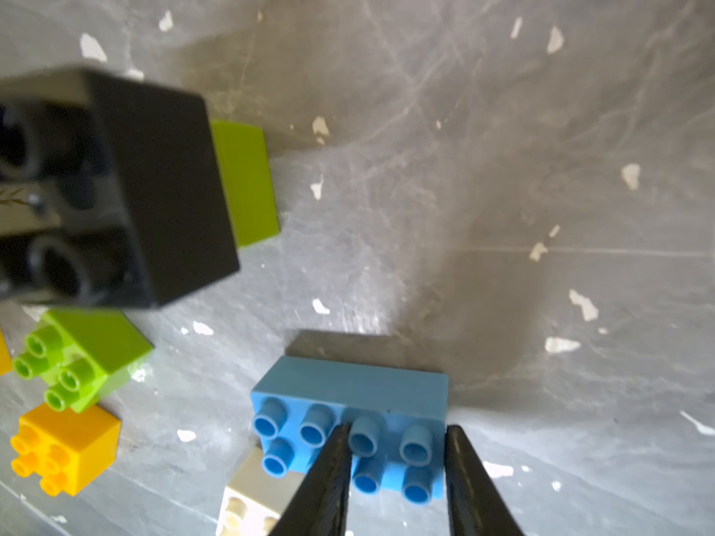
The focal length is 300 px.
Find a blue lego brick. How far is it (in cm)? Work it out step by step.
Location: (309, 395)
Opposite edges: (254, 418), (443, 440)
Apparent size = sqrt((443 - 254)^2 + (440 - 418)^2) = 190 px
Real size ≈ 6.2 cm
Depth = focal length * real size / apparent size = 300 * 6.2 / 190 = 9.8 cm
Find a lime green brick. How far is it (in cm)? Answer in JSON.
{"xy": [86, 349], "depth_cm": 11.7}
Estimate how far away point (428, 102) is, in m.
0.09
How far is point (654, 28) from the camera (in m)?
0.07
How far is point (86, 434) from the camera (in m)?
0.14
